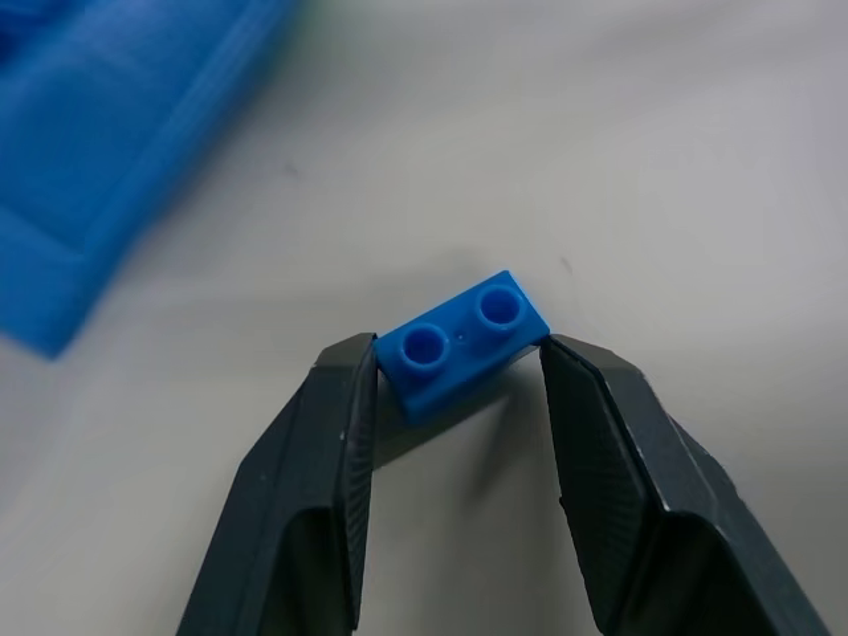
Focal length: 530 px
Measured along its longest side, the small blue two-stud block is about 0.03 m.
